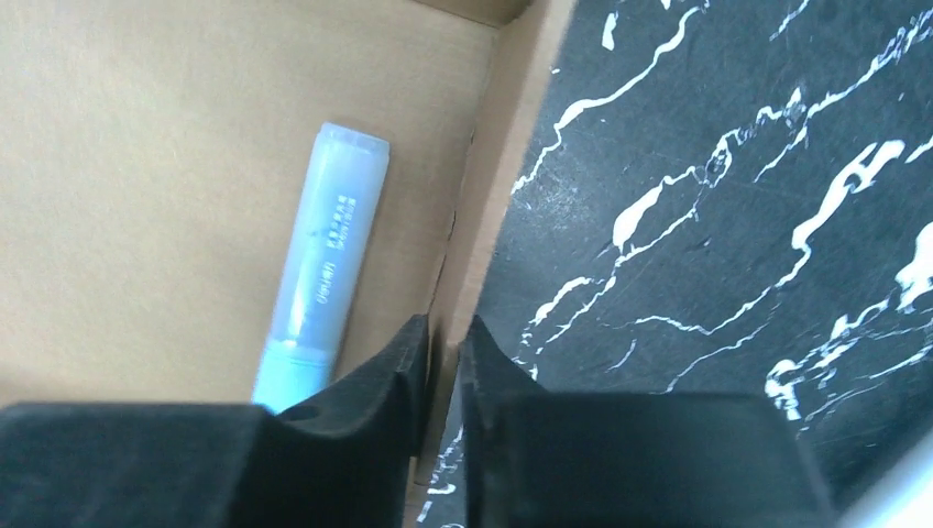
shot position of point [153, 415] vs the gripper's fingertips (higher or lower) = lower
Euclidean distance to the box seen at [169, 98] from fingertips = 4.4 inches
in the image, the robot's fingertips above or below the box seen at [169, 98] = below
